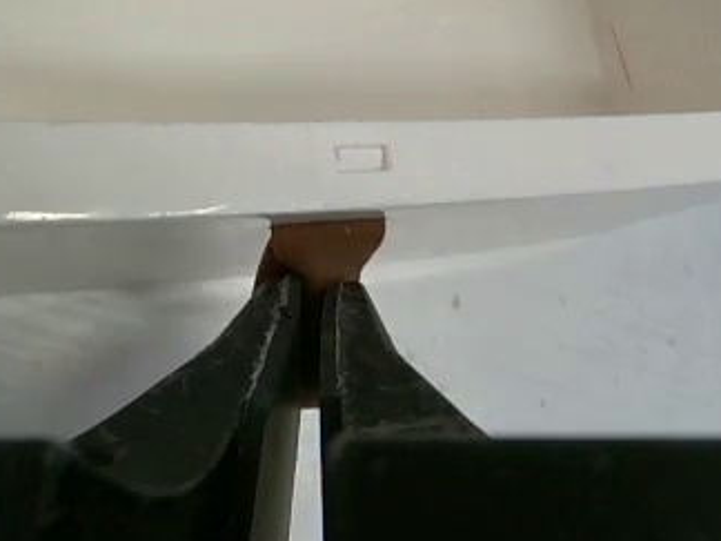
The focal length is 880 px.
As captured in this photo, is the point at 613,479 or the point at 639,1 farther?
the point at 639,1

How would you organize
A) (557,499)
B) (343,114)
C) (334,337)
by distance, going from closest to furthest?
(557,499) → (334,337) → (343,114)

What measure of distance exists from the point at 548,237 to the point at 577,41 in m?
0.065

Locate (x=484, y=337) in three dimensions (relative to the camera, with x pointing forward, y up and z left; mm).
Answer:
(226, -17, -31)

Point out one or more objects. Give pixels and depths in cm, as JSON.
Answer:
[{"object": "open drawer", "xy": [588, 136], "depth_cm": 15.4}]

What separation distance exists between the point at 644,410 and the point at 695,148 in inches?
4.01

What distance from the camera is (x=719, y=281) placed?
0.265 metres

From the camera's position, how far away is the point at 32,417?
177 mm

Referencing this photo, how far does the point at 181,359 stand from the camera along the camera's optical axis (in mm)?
191

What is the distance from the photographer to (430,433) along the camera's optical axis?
0.084 m

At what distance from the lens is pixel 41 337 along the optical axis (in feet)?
0.589

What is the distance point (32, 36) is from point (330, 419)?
0.449ft

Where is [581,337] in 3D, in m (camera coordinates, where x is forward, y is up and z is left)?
(0.239, -0.018, -0.060)

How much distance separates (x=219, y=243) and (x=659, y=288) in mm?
155

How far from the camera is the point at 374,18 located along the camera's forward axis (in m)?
0.225

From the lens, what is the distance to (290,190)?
0.416ft

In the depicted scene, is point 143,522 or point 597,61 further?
point 597,61

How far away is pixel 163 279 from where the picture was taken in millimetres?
187
